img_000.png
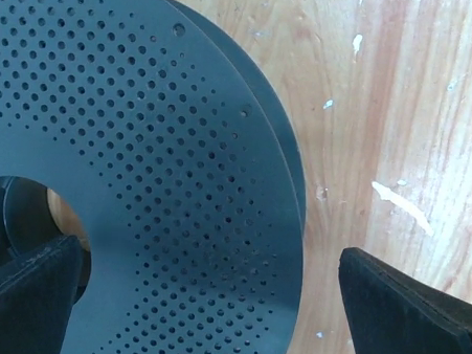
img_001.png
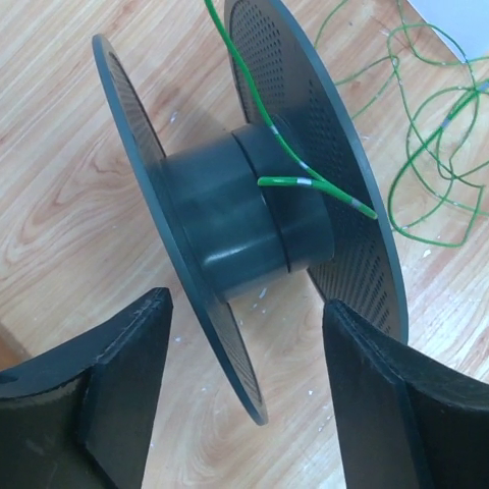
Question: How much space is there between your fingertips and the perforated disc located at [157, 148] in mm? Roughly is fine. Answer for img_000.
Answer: 38 mm

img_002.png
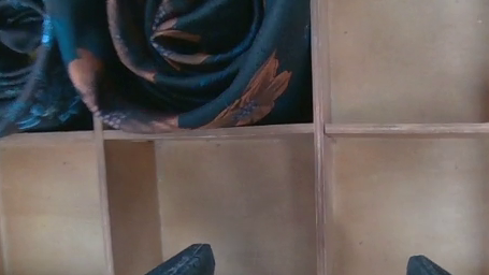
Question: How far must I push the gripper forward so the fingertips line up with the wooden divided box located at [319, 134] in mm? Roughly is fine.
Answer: 50 mm

